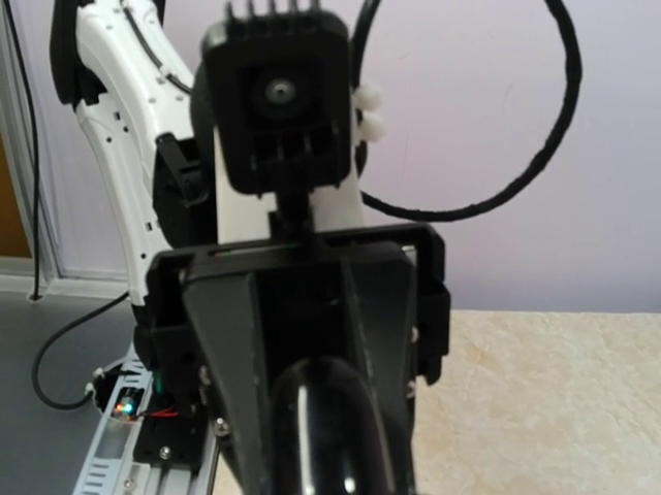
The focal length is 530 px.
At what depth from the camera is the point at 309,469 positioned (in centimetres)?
8.5

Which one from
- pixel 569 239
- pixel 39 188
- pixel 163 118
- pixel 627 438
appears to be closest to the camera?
pixel 163 118

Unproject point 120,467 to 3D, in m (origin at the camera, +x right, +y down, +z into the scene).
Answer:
(-0.203, 0.217, 0.479)

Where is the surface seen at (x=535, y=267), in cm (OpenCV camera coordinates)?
(31.1, 2.9, 74.9)

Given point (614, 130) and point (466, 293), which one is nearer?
point (614, 130)

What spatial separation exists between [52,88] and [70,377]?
355mm

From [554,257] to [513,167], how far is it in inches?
6.63

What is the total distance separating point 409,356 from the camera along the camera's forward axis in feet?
0.429

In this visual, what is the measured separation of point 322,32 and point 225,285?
0.237 ft

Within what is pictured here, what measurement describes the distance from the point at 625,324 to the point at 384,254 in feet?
2.313

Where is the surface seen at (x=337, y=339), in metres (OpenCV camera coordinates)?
(0.004, 0.028, 0.162)

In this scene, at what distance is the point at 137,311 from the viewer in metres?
0.461

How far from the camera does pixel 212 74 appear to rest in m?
0.115

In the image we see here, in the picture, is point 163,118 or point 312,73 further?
point 163,118

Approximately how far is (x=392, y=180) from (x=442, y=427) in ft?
1.018

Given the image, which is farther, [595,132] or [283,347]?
[595,132]

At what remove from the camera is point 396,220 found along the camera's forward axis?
68.5 centimetres

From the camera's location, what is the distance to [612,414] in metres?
0.563

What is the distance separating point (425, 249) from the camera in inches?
6.87

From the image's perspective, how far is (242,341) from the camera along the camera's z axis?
0.131 meters

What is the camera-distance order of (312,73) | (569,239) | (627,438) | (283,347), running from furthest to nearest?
(569,239) → (627,438) → (283,347) → (312,73)

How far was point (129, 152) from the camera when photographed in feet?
1.473

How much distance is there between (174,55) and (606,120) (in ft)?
1.776
